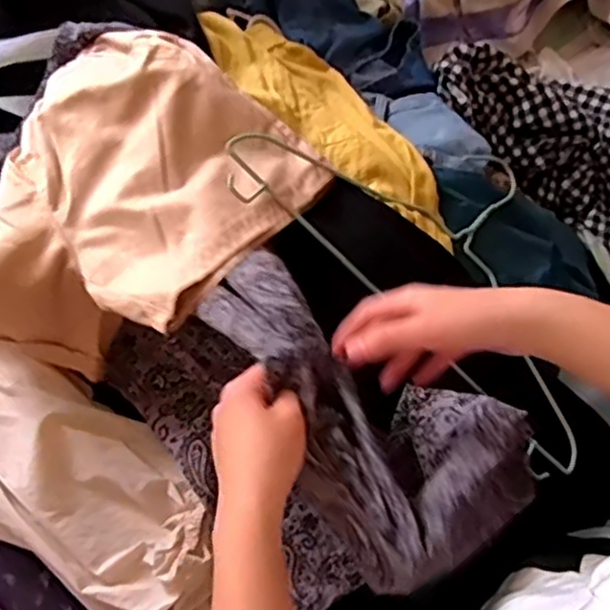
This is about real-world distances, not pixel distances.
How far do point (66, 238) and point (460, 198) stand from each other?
14.81 inches

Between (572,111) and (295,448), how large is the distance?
62.4 cm

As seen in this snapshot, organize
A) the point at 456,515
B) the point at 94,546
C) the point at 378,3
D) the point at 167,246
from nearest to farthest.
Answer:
the point at 456,515 → the point at 167,246 → the point at 94,546 → the point at 378,3

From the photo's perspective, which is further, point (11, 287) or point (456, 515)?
point (11, 287)

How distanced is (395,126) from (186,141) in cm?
22.7

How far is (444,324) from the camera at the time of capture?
435 mm

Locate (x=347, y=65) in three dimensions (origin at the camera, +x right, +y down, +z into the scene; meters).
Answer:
(0.050, -0.279, 0.787)

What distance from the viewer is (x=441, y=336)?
17.13 inches

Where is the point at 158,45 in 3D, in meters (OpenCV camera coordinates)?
(-0.140, -0.249, 0.656)

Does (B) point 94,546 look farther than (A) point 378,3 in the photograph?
No

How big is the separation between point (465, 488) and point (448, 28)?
0.670 metres

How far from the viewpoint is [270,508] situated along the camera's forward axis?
42.1cm

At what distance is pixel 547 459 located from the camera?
0.641 m

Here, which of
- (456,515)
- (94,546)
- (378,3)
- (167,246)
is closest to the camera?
(456,515)

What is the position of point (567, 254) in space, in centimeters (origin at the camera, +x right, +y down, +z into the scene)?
(28.6, -5.5, 73.0)

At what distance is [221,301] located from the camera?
1.766 feet

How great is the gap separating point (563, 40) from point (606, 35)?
8.7 centimetres

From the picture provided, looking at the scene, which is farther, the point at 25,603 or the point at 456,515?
the point at 25,603

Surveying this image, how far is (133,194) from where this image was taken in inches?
24.29

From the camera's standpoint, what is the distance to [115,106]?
2.091ft

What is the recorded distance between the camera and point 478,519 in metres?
0.525

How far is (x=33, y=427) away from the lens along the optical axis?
26.22 inches

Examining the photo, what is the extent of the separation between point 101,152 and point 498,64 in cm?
50.8
